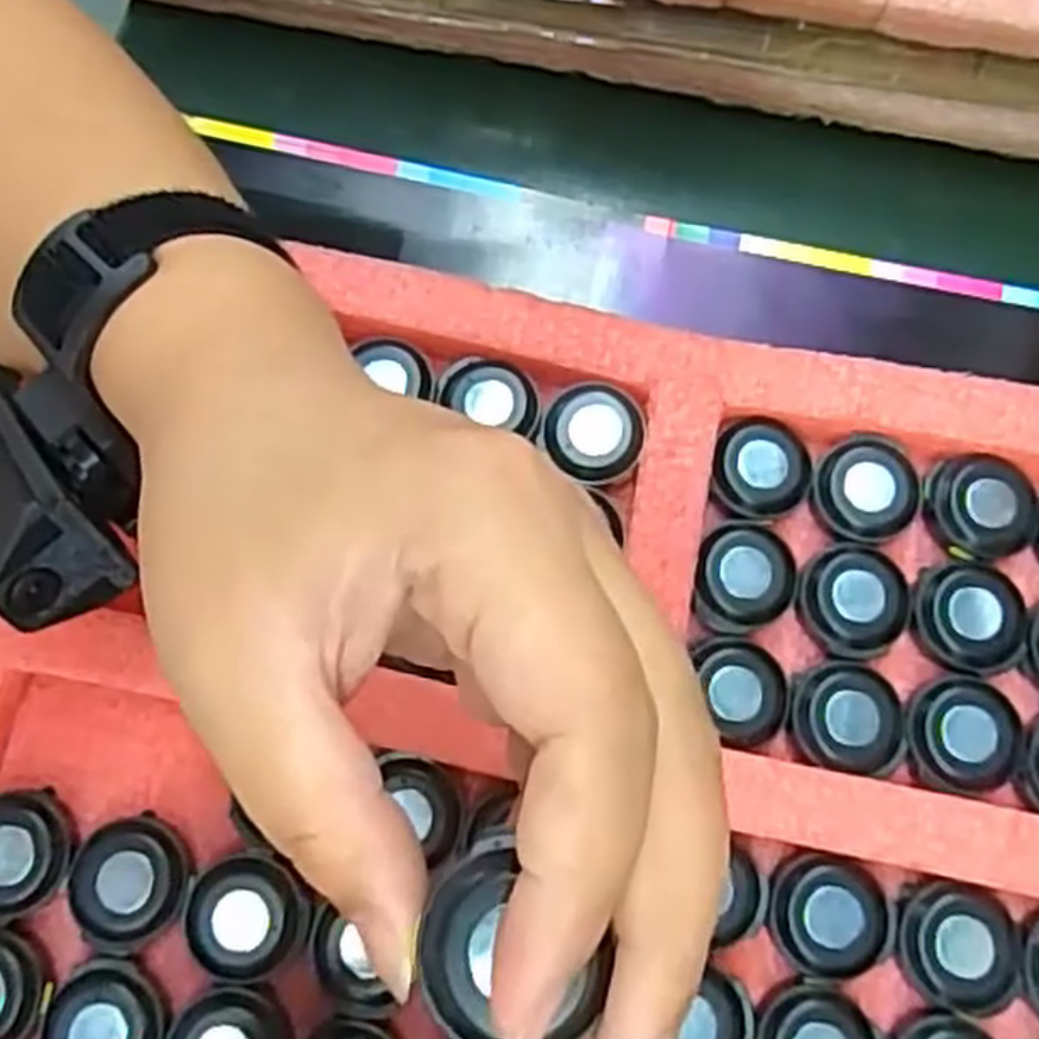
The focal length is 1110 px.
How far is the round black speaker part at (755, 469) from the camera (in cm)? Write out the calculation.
Endpoints: (761, 419), (761, 519)
Actual span: about 2.8 cm
Apparent span = 519 - 419 = 100 px
Distance = focal length * actual span / apparent span = 1110 * 2.8 / 100 = 31.1 cm
